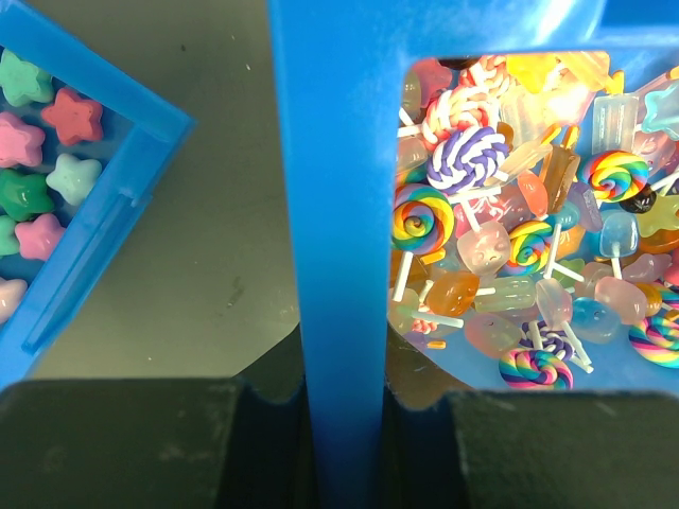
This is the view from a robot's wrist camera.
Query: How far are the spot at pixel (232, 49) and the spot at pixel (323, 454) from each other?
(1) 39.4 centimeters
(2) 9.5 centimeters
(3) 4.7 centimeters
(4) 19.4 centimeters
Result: 4
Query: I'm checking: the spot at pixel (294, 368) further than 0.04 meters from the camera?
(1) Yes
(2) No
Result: 1
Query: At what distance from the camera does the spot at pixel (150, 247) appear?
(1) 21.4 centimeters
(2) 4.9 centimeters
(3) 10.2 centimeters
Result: 1
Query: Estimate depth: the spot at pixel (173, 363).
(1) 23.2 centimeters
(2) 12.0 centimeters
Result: 1
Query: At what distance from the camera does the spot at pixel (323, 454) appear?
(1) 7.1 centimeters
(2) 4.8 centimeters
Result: 1
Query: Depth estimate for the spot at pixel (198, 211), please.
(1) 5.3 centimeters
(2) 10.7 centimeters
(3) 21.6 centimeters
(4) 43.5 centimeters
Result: 3
